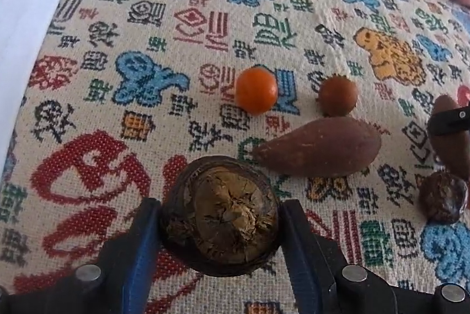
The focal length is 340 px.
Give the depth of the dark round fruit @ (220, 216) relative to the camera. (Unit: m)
It's 0.094 m away.
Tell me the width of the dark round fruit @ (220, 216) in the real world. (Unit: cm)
Somewhere near 3.7 cm.
